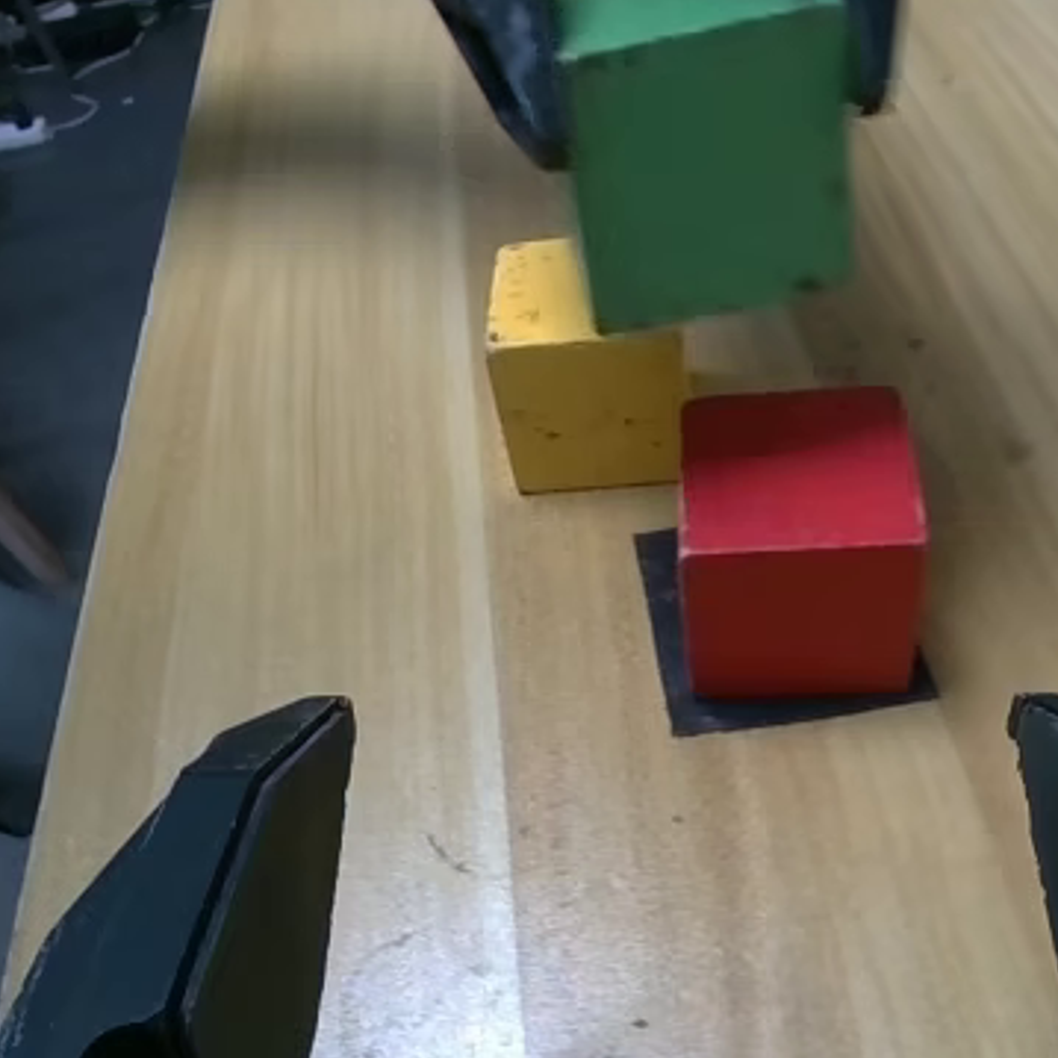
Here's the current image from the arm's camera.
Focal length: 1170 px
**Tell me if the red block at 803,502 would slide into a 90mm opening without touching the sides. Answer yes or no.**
Yes.

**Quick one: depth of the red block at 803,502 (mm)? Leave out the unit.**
192

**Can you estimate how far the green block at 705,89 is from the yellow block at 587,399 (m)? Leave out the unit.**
0.084

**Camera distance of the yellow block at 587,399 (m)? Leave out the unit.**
0.240

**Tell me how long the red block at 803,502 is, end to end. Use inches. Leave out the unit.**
2.1

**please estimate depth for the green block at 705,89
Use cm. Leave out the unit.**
16.0

